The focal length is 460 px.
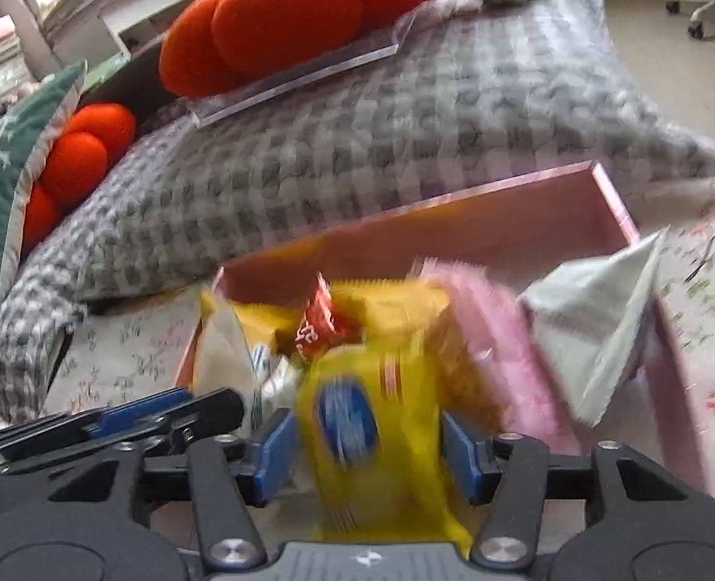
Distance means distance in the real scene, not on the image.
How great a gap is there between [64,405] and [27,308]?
0.413 feet

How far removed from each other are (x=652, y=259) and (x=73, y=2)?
1481 millimetres

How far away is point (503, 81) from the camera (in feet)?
0.918

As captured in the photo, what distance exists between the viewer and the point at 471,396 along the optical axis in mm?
154

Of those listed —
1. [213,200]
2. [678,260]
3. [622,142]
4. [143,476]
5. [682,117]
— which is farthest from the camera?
[682,117]

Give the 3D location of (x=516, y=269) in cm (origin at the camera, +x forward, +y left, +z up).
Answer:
(25.0, -9.0, 1.2)

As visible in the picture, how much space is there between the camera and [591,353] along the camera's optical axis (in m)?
0.145

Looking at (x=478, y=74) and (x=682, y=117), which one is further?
(x=682, y=117)

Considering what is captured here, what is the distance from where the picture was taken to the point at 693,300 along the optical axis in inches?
7.45

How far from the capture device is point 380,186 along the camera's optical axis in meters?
0.304

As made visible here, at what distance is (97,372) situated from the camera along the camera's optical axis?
0.369 meters

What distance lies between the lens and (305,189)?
32.7 centimetres

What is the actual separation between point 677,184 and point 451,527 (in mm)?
244

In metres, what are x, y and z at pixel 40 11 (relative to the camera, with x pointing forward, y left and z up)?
(0.975, 1.001, 0.894)

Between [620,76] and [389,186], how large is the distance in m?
0.200

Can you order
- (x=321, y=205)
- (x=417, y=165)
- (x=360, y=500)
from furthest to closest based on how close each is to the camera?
1. (x=321, y=205)
2. (x=417, y=165)
3. (x=360, y=500)

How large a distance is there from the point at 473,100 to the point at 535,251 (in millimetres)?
113

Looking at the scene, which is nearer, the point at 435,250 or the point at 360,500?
the point at 360,500

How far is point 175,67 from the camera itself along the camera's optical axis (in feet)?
1.362

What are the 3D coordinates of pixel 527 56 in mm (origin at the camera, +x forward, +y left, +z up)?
(294, -126, 177)

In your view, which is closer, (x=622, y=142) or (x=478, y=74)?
(x=622, y=142)

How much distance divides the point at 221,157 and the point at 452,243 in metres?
0.227

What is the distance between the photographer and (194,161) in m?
0.401
